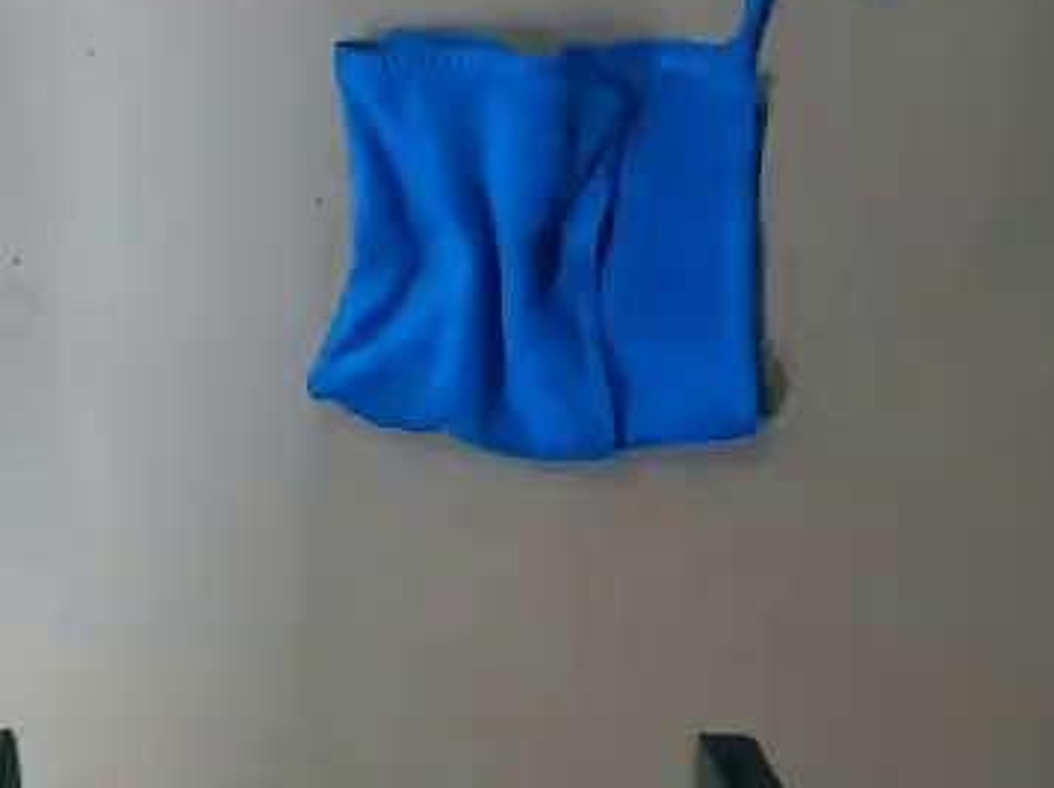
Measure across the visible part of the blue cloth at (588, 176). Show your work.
Real span ≈ 14.3 cm
Edges: (349, 164), (756, 186)
Span in the image = √((756 − 349)² + (186 − 164)²) = 408 px
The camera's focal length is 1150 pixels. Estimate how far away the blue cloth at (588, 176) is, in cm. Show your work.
Distance = focal length × real span ÷ span in the image = 1150 × 14.3 ÷ 408 = 40.3 cm
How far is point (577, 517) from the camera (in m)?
0.44
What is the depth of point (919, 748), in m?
0.46
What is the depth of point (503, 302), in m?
0.41
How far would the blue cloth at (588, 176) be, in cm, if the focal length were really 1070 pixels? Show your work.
Distance = focal length × real span ÷ span in the image = 1070 × 14.3 ÷ 408 = 37.5 cm
